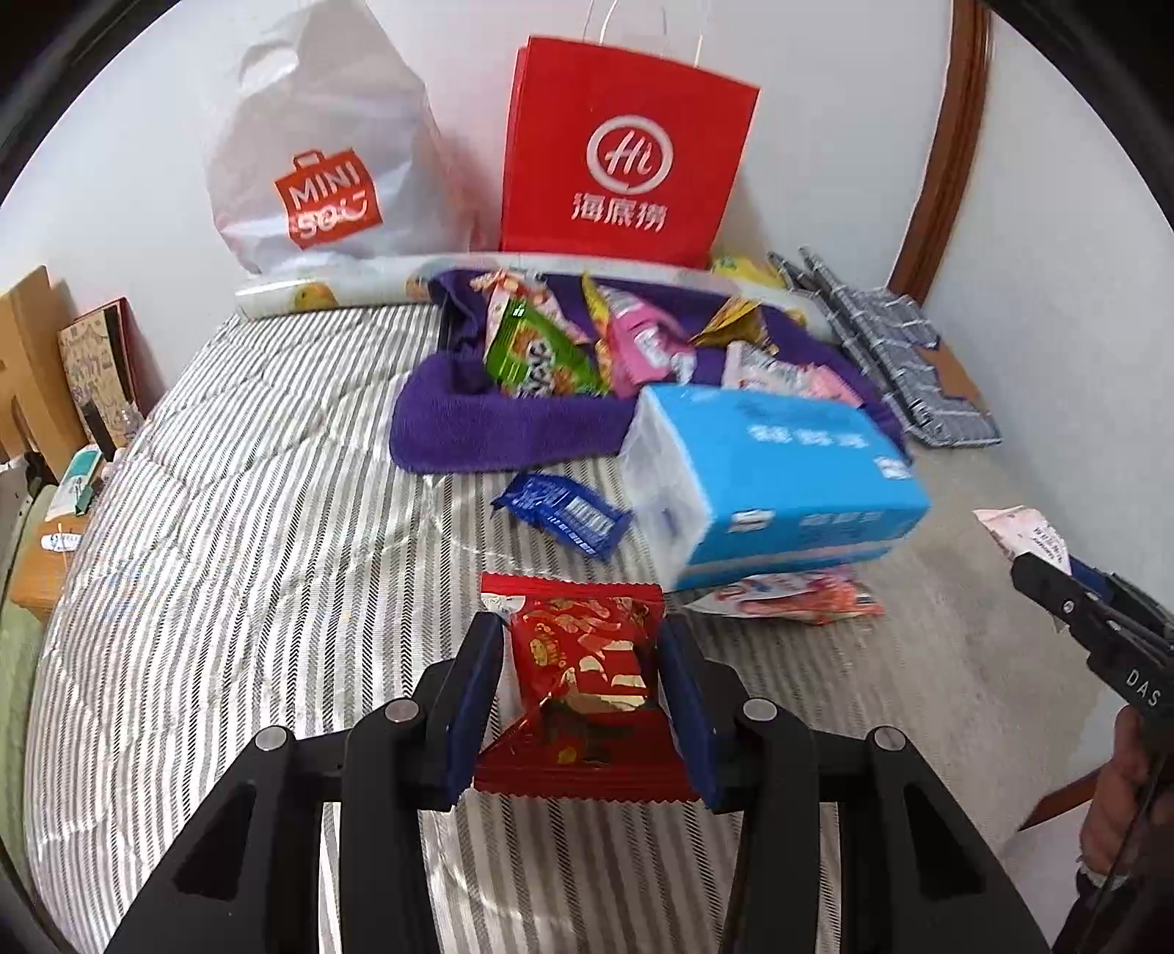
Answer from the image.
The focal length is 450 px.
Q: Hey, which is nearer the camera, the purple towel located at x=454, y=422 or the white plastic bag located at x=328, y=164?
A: The purple towel.
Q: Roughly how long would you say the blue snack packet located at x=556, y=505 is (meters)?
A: Roughly 0.058m.
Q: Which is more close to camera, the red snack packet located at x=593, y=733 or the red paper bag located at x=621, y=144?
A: The red snack packet.
